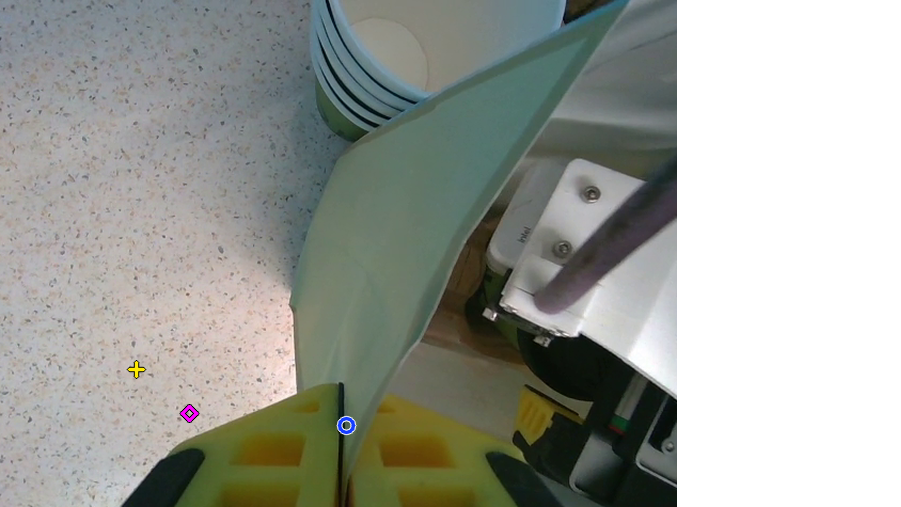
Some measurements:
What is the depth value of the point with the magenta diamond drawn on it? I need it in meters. 0.317
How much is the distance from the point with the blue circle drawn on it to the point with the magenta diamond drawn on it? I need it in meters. 0.282
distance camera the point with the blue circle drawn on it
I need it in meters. 0.077
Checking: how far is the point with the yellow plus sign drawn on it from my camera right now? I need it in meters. 0.308
